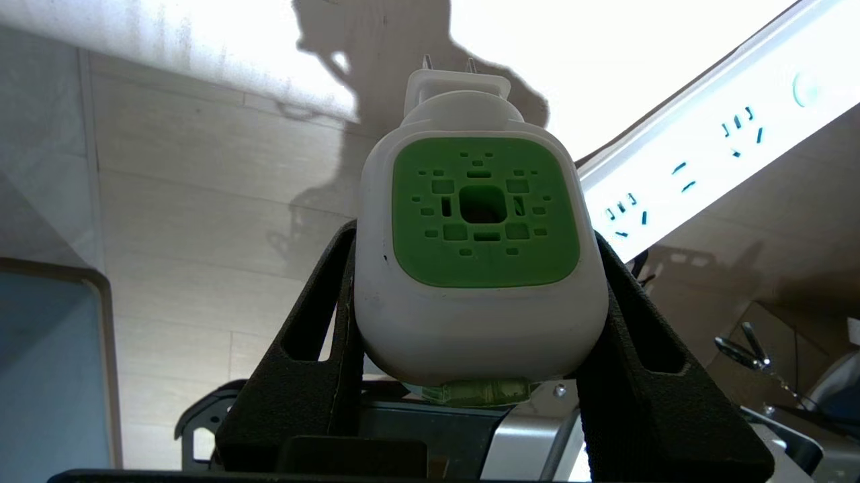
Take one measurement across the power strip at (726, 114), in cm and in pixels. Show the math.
Physical size ≈ 5.5 cm
Opposite edges: (701, 76), (763, 167)
Size in pixels = √((763 − 701)² + (167 − 76)²) = 110 px
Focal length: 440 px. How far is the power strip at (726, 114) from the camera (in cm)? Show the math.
Depth = focal length × physical size ÷ size in pixels = 440 × 5.5 ÷ 110 = 22.0 cm
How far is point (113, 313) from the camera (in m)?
1.021
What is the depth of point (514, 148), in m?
0.091
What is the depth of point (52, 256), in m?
0.948
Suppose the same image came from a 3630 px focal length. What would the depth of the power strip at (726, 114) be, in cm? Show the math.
Depth = focal length × physical size ÷ size in pixels = 3630 × 5.5 ÷ 110 = 181.5 cm
